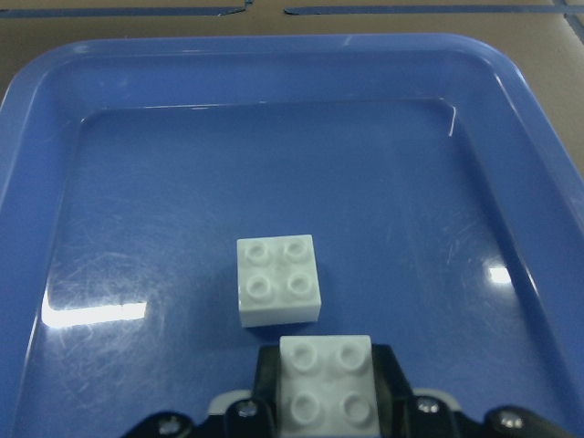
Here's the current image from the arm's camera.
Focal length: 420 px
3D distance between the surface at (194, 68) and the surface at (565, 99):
228 mm
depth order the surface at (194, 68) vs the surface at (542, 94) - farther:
the surface at (542, 94)
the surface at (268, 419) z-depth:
110 mm
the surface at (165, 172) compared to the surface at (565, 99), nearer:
the surface at (165, 172)
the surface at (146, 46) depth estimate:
227 mm
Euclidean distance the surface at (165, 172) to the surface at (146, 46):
70 mm
